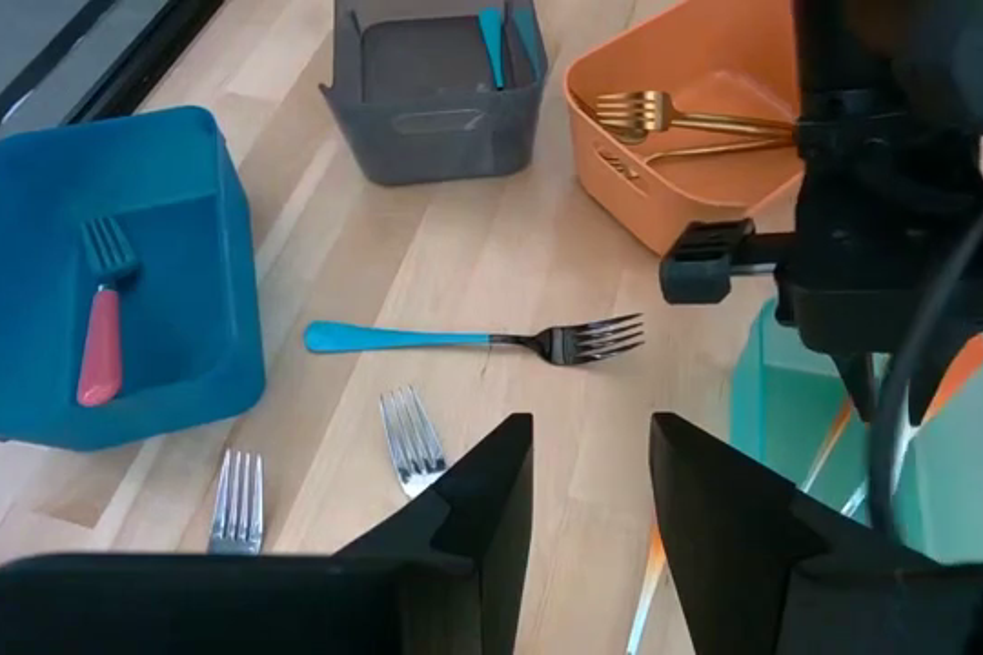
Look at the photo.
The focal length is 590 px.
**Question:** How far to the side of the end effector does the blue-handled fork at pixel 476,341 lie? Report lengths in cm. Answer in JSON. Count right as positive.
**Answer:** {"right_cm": -4.7}

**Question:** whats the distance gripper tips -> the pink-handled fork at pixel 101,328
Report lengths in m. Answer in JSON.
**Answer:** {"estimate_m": 0.301}

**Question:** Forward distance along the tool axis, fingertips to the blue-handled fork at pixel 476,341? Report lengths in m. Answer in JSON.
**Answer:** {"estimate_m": 0.238}

